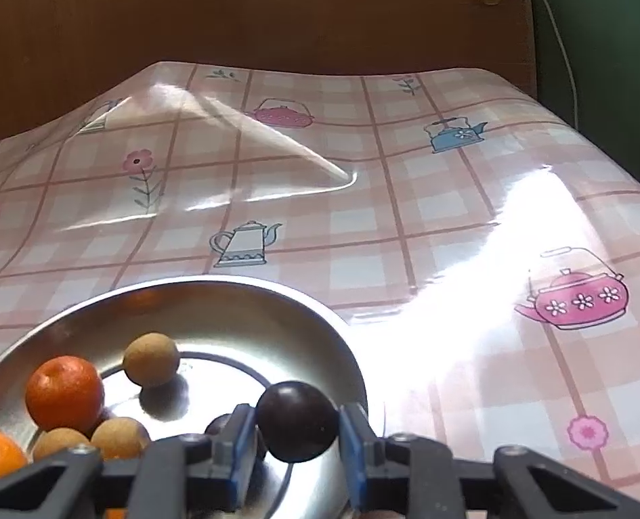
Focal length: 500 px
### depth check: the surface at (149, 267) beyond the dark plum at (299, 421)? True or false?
True.

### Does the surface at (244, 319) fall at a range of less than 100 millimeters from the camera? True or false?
False.

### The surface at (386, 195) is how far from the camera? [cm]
34.4

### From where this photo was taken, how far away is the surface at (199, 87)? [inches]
18.4

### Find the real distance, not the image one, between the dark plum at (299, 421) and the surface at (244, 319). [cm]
11.1

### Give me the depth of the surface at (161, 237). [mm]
339

